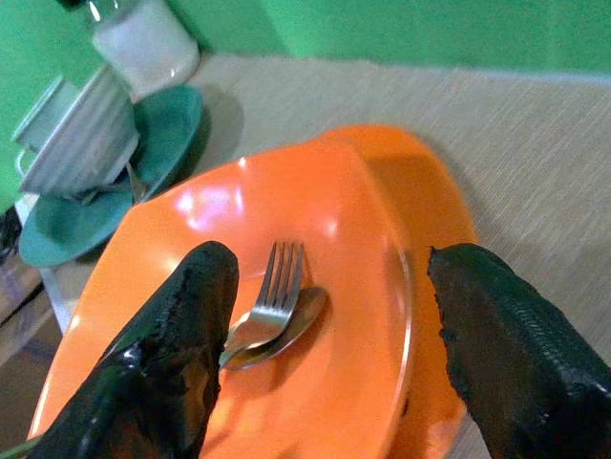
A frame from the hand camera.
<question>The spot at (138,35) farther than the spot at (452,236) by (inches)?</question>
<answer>around 10.1 inches</answer>
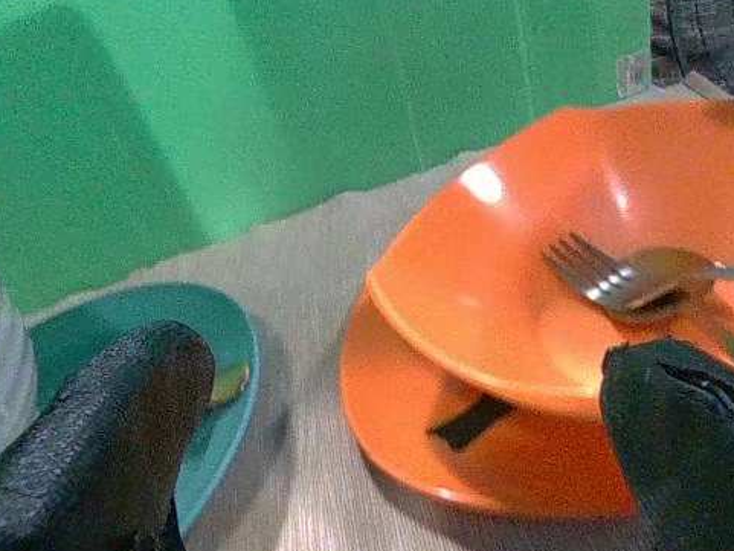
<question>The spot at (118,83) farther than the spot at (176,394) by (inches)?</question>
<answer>around 12.1 inches</answer>
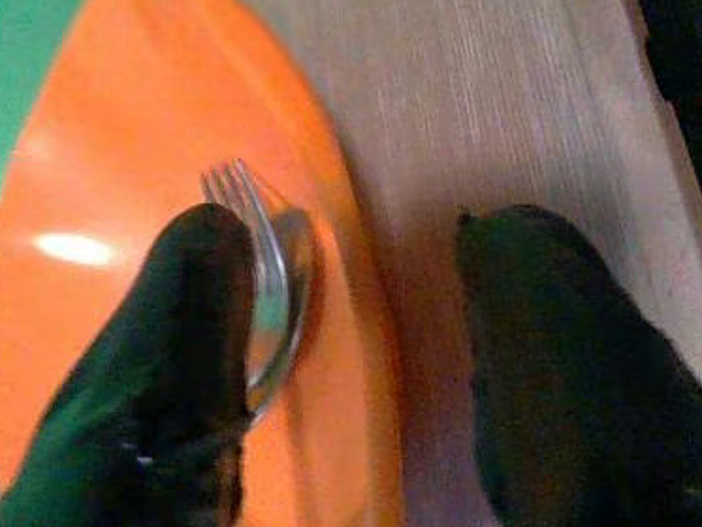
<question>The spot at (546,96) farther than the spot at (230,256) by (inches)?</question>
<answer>around 2.3 inches</answer>
